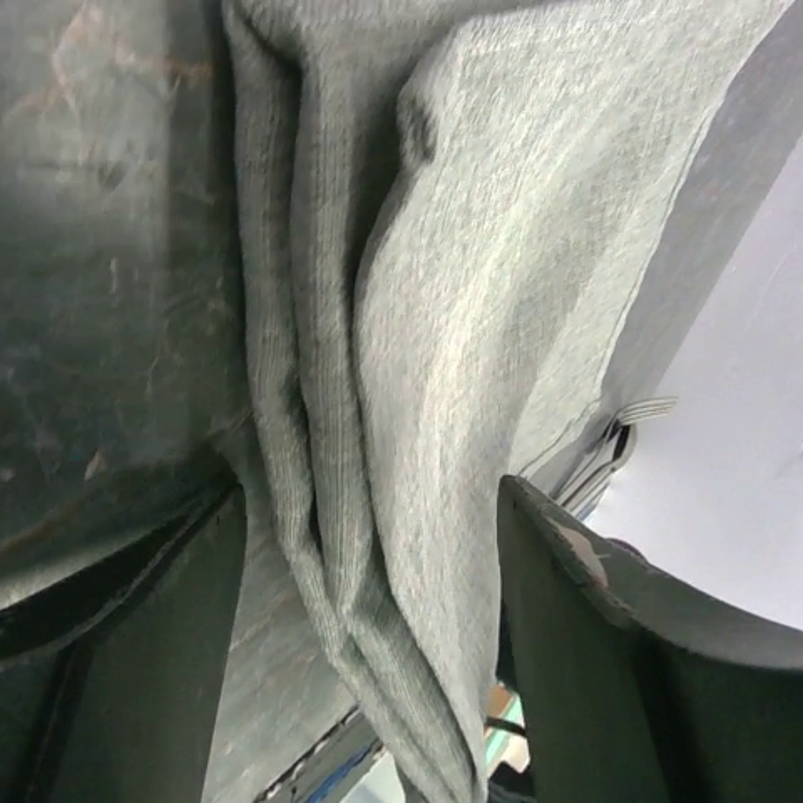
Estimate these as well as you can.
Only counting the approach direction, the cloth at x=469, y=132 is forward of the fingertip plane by 4 centimetres.
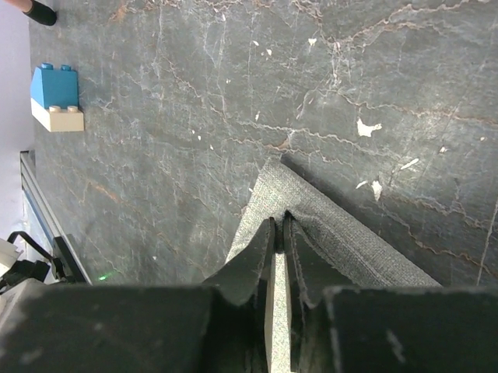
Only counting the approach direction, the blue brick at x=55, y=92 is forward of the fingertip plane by 21 centimetres.
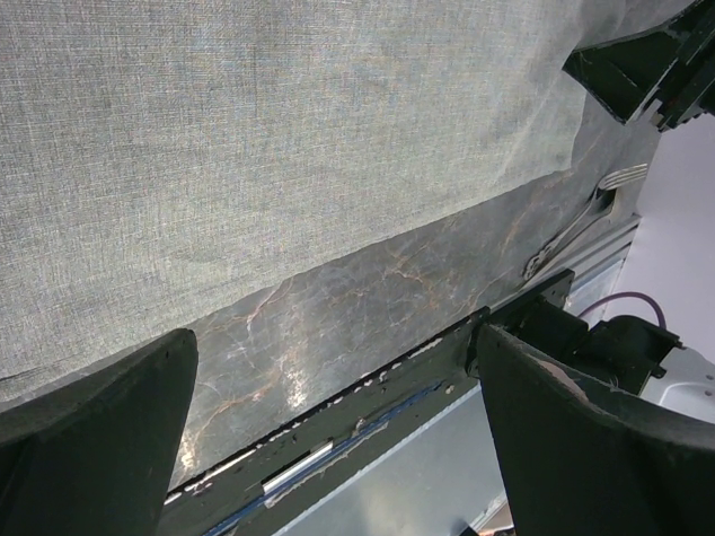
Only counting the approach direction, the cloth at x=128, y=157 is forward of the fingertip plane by 9 centimetres.
